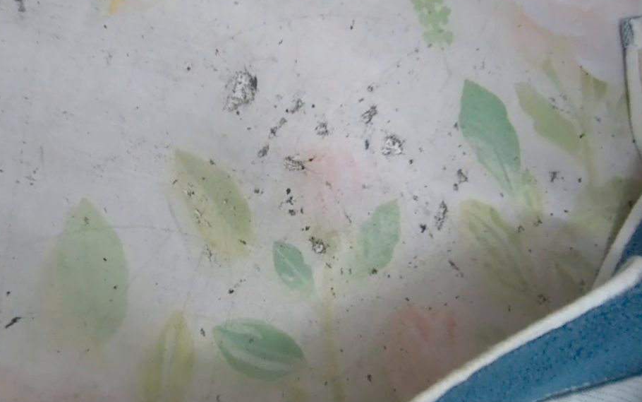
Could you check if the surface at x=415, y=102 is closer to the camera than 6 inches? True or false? false
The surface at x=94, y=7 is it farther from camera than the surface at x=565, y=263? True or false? false
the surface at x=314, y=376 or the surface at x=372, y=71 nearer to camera the surface at x=314, y=376
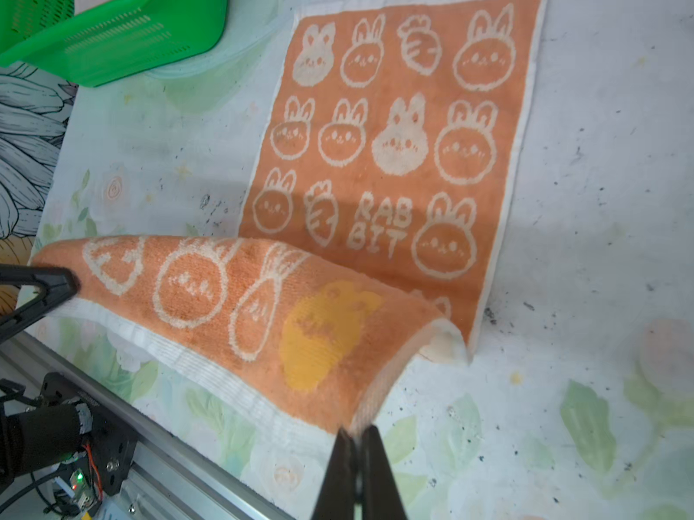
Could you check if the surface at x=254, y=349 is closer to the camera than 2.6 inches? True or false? false
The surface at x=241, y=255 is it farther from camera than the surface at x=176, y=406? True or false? false
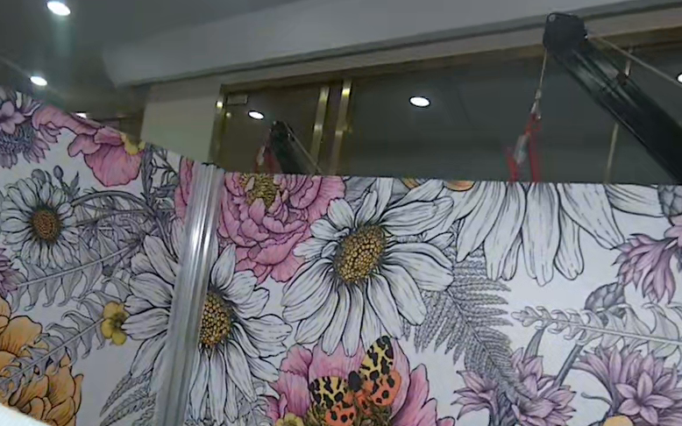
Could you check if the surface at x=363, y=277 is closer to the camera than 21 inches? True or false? false
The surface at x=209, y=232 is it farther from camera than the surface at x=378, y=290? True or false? true
